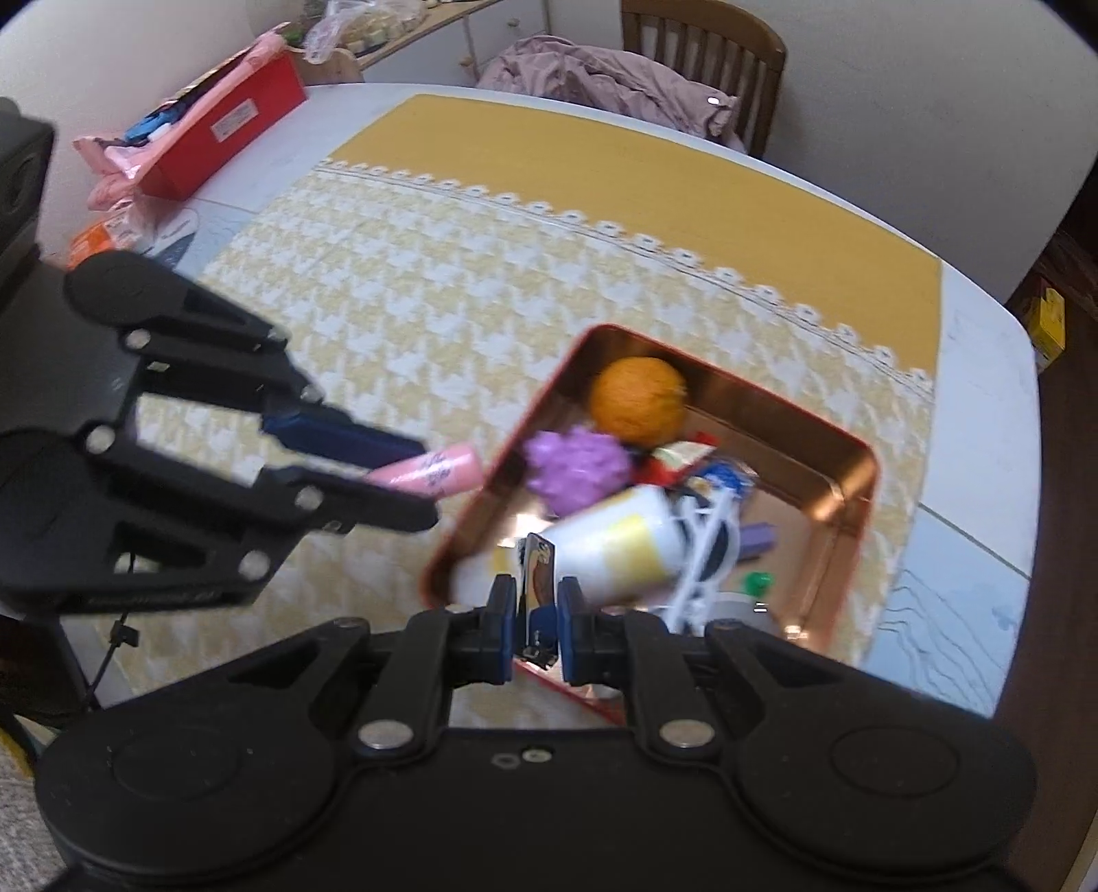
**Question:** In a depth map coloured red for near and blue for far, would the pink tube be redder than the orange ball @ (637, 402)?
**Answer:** yes

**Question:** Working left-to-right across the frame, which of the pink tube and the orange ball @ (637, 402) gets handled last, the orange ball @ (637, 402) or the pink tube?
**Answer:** the orange ball

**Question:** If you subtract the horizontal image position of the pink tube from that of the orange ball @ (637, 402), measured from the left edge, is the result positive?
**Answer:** yes

